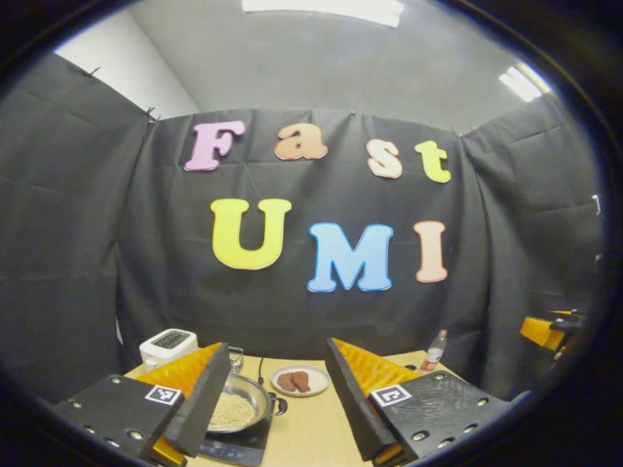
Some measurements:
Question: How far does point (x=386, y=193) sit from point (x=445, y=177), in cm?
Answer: It's about 32.4 cm.

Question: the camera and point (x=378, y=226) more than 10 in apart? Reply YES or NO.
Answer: YES

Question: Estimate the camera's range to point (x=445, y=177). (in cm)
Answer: The camera is 77.0 cm from point (x=445, y=177).

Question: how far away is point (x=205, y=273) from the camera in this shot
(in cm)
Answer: 67.3 cm from the camera.

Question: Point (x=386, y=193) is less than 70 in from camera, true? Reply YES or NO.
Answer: YES

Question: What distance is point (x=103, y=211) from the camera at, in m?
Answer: Estimated at 0.579 m.

